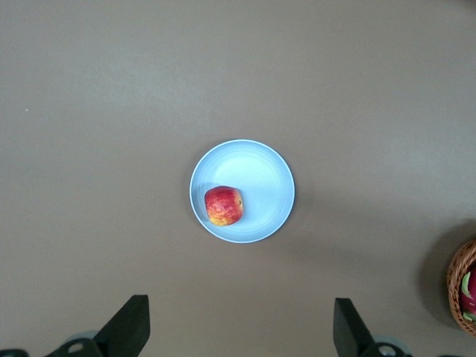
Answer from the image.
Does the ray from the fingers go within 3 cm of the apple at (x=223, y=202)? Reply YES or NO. NO
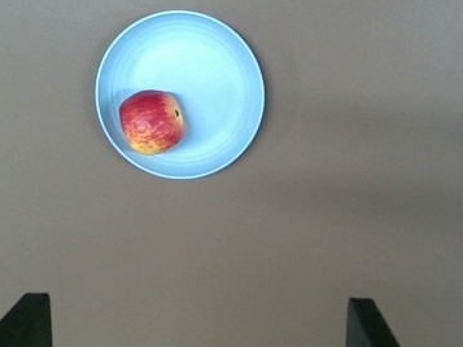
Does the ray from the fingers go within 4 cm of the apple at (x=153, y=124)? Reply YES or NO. NO
